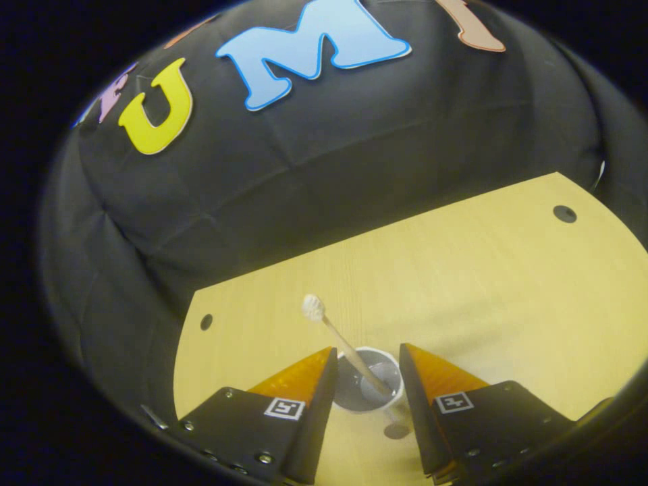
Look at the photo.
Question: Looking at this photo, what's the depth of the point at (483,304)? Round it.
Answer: 0.23 metres or so.

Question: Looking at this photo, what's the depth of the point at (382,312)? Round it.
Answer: 0.31 metres or so.

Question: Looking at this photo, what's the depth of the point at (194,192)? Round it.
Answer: 0.52 metres or so.

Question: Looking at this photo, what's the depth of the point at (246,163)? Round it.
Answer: 0.45 metres or so.

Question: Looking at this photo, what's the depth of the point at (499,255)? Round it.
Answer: 0.27 metres or so.

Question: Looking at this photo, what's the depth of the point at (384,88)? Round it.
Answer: 0.30 metres or so.

